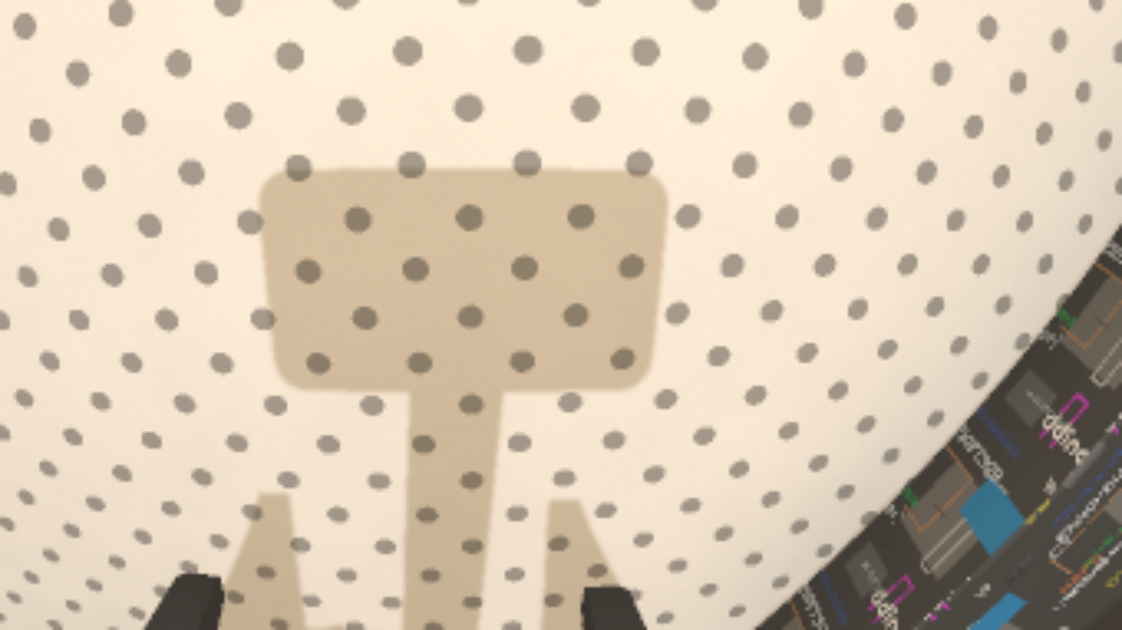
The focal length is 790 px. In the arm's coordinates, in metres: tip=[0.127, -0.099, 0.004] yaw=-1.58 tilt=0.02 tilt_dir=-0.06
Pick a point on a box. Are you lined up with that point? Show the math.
Box: pixel (1080, 496)
Spot straight below the gripper: (414, 405)
Offset right in the picture ≈ 0.124 m
Offset up in the picture ≈ -0.003 m
Picture right, in the arm's axes = (cos(yaw), sin(yaw)) = (cos(-1.58), sin(-1.58)) = (-0.009, -1.000)
Picture up, in the arm's axes = (-sin(yaw), cos(yaw)) = (1.000, -0.009)
Move = offset right · picture right + offset up · picture up = 0.124 · (-0.009, -1.000) + (-0.003) · (1.000, -0.009) = (-0.004, -0.124) m
Target = tip + move = (0.127, -0.099) + (-0.004, -0.124) = (0.123, -0.223) m
Distance to move = √((-0.004)² + (-0.124)²) = 0.124 m
Lined up (within 0.02 m)? 0.124 ≥ 0.02, so no
